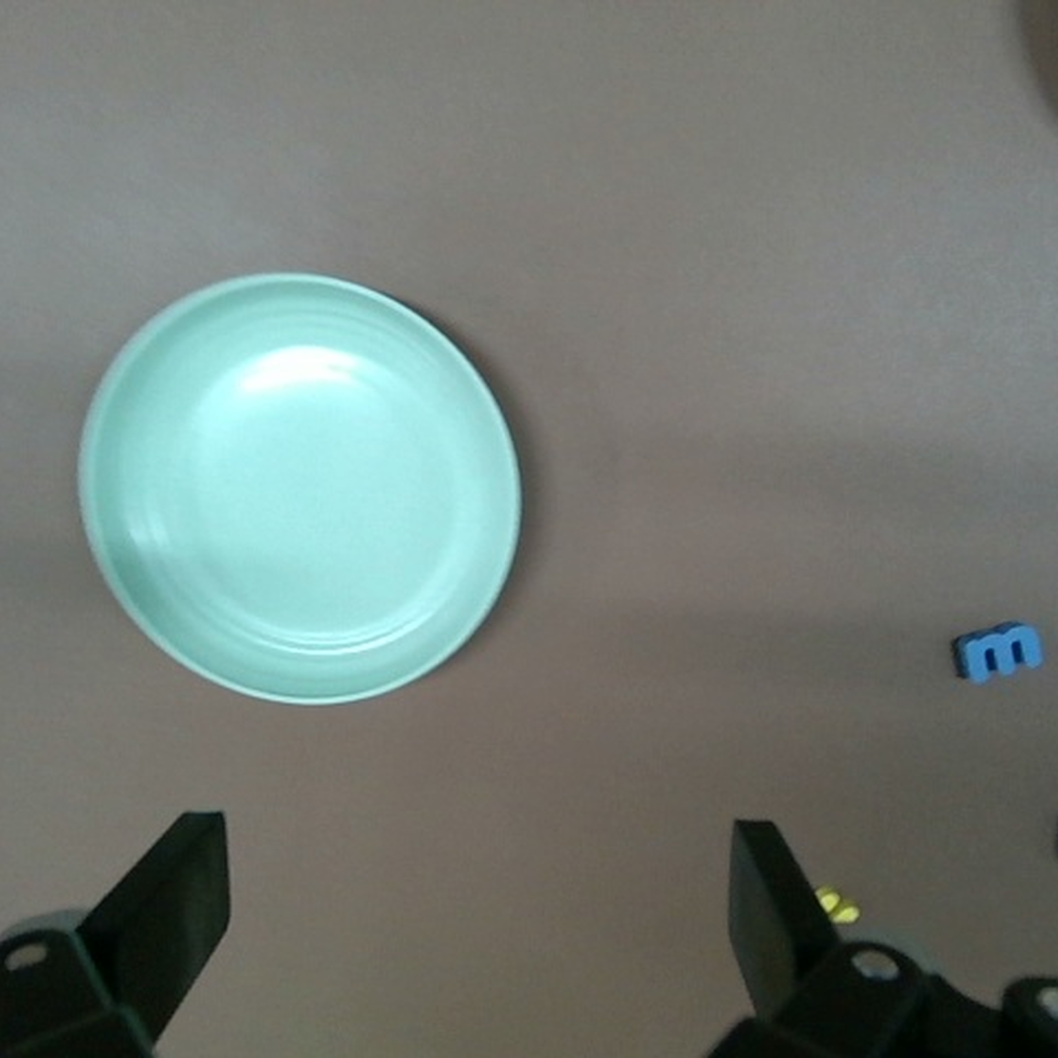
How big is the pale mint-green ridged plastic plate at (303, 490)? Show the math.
True size ≈ 20.0 cm
Opposite edges: (80, 490), (519, 490)
Apparent size = 519 − 80 = 439 px
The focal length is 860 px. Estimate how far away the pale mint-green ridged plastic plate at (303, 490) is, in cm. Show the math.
Depth = focal length × true size ÷ apparent size = 860 × 20.0 ÷ 439 = 39.2 cm
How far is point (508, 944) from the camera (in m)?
0.47
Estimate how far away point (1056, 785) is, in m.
0.45
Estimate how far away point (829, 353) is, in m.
0.40
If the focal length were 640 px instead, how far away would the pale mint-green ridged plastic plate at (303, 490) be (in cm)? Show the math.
Depth = focal length × true size ÷ apparent size = 640 × 20.0 ÷ 439 = 29.2 cm
